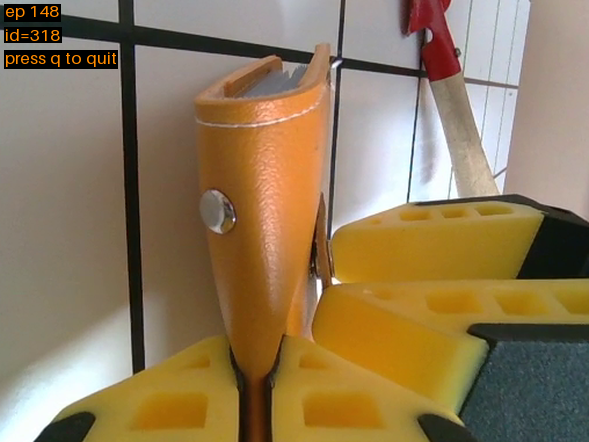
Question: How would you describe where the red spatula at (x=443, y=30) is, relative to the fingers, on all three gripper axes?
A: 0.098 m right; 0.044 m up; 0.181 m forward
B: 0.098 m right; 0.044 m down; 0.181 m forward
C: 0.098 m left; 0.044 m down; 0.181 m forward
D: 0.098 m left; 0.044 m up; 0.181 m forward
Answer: A

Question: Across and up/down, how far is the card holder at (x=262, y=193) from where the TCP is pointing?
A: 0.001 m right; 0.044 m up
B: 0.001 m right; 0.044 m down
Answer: A

